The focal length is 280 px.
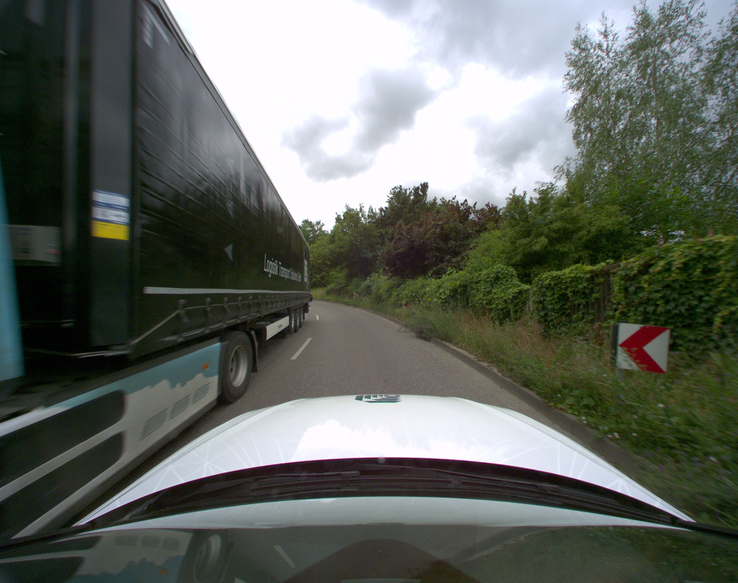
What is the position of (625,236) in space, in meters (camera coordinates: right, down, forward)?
(7.59, -1.60, 8.35)

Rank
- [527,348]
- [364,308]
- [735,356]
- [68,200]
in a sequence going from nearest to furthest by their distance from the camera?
[68,200]
[735,356]
[527,348]
[364,308]

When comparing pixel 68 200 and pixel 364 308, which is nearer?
pixel 68 200

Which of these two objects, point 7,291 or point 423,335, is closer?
point 7,291

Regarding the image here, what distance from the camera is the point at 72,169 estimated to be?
5.51ft

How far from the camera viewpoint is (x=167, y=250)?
2497 mm

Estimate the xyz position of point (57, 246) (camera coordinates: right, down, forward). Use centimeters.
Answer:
(-181, -25, 159)

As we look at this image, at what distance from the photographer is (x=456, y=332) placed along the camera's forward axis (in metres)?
7.63

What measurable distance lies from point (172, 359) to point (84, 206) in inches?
64.4

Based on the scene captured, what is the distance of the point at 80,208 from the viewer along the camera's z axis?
1.73 meters

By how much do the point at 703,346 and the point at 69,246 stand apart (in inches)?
214

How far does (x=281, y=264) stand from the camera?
6.81 meters

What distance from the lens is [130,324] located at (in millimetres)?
2086

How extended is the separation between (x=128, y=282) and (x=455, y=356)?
587 cm

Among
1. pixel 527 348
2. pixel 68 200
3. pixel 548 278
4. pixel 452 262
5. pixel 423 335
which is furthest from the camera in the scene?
pixel 452 262

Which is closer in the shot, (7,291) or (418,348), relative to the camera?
(7,291)

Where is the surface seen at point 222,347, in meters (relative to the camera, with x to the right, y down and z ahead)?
(-1.80, 0.67, 3.28)

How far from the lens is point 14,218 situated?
1382 millimetres

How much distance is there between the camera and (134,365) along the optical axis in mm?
2142

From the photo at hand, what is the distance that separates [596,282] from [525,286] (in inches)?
91.9

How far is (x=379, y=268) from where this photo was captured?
28053mm

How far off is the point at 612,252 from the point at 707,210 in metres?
2.22

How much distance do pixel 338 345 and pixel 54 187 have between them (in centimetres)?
693
